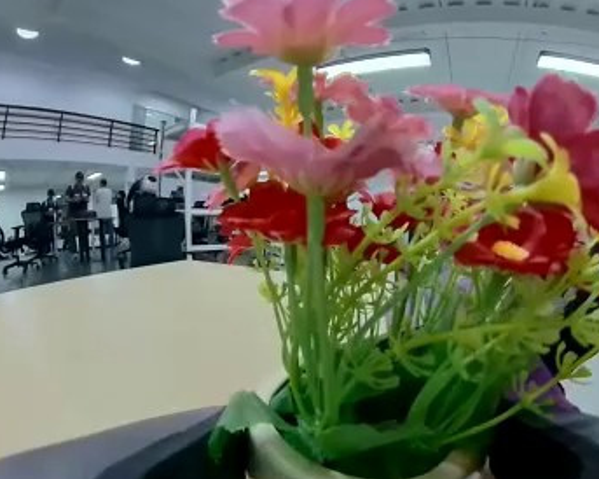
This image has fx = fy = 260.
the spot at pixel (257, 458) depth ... 9 cm
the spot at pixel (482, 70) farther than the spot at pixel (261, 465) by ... 241 cm
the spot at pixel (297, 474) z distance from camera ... 7 cm
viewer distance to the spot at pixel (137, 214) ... 217 cm
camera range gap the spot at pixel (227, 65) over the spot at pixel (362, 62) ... 70 cm
